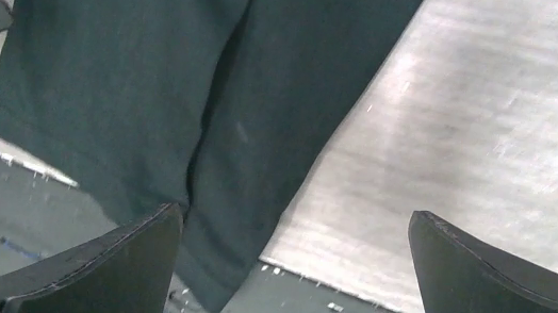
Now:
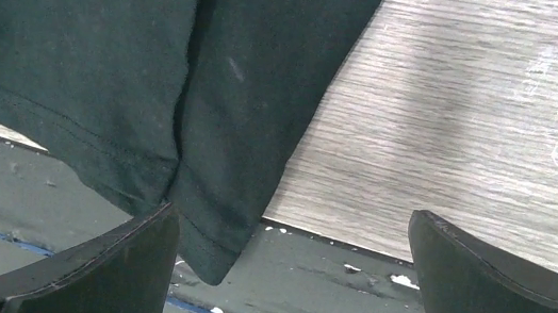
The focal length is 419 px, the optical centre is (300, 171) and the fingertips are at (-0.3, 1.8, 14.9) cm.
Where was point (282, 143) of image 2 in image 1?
[279, 197]
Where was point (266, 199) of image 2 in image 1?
[263, 243]
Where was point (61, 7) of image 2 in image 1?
[97, 70]
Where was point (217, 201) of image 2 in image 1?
[221, 243]
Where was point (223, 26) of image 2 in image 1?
[233, 97]
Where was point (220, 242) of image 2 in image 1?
[222, 276]
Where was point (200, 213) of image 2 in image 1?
[206, 251]
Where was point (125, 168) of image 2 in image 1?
[143, 208]
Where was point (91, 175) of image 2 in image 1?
[113, 210]
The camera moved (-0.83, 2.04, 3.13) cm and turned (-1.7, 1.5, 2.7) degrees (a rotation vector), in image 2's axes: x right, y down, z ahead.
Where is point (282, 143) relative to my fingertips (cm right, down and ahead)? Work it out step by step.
Match in image 1: (279, 197)
Lens distortion: small
Corrected for the turn = (279, 197) rotated by (1.7, -1.5, -2.7) degrees = (269, 186)
Disparity in y = 186 − 143 = 43 px
Pixels from centre = 186 − 171 = 15 px
Depth = (focal length × move down − pixels from centre × move ahead) / disparity = (419 × 2.04 − 15 × 3.13) / 43 = (854.76 − 46.95) / 43 = 807.81 / 43 = 18.8 cm
Right of the camera = (x − centre x) × depth / focal length = (282 − 300) × 18.8 / 419 = -0.8 cm
Down from the camera = (y − centre y) × depth / focal length = (143 − 171) × 18.8 / 419 = -1.3 cm
Offset = (right, down, depth) − fingertips = (-0.8, -1.3, 18.8) − (-0.3, 1.8, 14.9) = (-0.5, -3.1, 3.9) cm
Between the fingers? no
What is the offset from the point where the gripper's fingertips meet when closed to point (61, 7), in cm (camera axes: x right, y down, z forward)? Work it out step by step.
Match in image 1: (97, 70)
Lens distortion: small
Corrected for the turn = (97, 70) rotated by (1.7, -1.5, -2.7) degrees = (77, 65)
Disparity in y = 65 − 7 = 58 px
Pixels from centre = 65 − 171 = -106 px
Depth = (focal length × move down − pixels from centre × move ahead) / disparity = (419 × 2.04 − (-106) × 3.13) / 58 = (854.76 − (-331.78)) / 58 = 1186.54 / 58 = 20.5 cm
Right of the camera ≈ -11.9 cm
Down from the camera ≈ -8.1 cm
Offset = (right, down, depth) − fingertips = (-11.9, -8.1, 20.5) − (-0.3, 1.8, 14.9) = (-11.6, -9.9, 5.6) cm
Between the fingers? no
